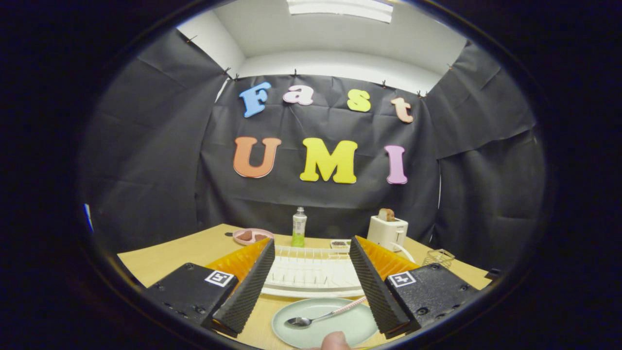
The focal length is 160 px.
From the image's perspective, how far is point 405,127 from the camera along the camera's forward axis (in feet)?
3.031

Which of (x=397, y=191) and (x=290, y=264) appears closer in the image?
(x=290, y=264)

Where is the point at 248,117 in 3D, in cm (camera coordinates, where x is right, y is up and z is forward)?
(-44.5, 47.0, 89.7)

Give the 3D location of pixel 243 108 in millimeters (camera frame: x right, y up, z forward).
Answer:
(-504, 575, 905)

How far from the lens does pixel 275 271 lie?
37.2 centimetres

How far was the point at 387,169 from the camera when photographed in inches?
35.55

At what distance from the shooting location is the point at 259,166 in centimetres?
87.4

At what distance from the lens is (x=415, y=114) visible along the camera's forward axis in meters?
0.922

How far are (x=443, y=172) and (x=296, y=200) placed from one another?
1.052 meters

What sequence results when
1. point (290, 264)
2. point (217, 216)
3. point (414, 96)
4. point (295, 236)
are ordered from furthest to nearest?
point (414, 96) > point (217, 216) > point (295, 236) > point (290, 264)

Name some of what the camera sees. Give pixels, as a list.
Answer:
- plate [357, 328]
- spoon [320, 317]

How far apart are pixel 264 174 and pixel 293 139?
0.960 feet

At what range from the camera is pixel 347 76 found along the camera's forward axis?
37.75 inches

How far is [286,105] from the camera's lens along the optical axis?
0.912 metres

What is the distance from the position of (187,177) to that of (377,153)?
3.948 feet

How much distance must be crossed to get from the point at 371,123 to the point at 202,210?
129.1 centimetres

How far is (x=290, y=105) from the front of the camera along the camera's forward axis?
0.913 metres

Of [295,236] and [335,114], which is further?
[335,114]
